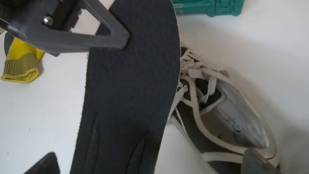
The left/right displacement of the insole at (x=126, y=96) relative to the tool tip is 0.016 m left.
The distance between the lens and the insole at (x=126, y=96) is 0.148 m.
